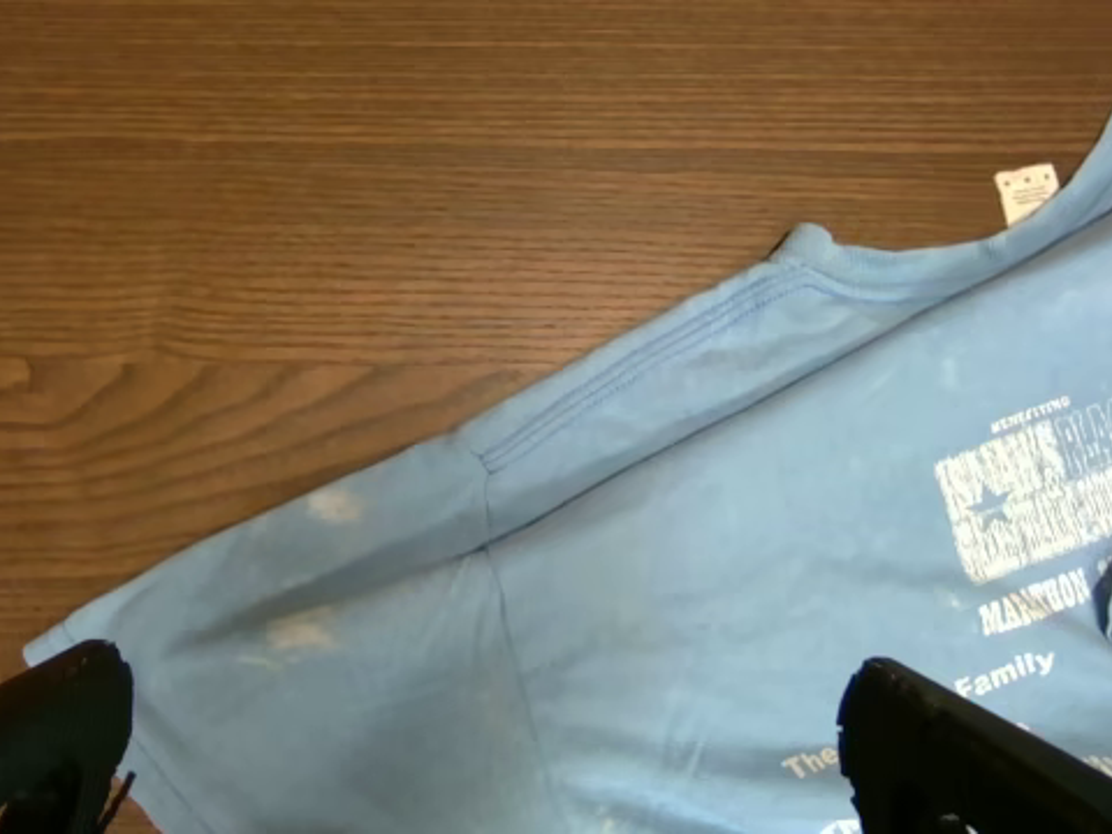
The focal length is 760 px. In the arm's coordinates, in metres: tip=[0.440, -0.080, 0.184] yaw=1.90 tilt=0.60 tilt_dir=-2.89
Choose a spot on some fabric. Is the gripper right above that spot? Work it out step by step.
Fabric: pixel (888, 459)
Where the gripper would land: (462, 578)
Offset right in the image ≈ 0.167 m
Offset up in the image ≈ 0.046 m
Image right, in the arm's axes = (cos(yaw), sin(yaw)) = (cos(1.90), sin(1.90)) = (-0.323, 0.946)
Image up, in the arm's axes = (-sin(yaw), cos(yaw)) = (-0.946, -0.323)
Move = offset right * image right + offset up * image up = 0.167 * (-0.323, 0.946) + 0.046 * (-0.946, -0.323) = (-0.097, 0.143) m
New position = tip + move = (0.440, -0.080) + (-0.097, 0.143) = (0.343, 0.063) m
Length of the move = sqrt((-0.097)^2 + 0.143^2) = 0.173 m
Lined up (within 0.02 m)? 0.173 >= 0.02, so no
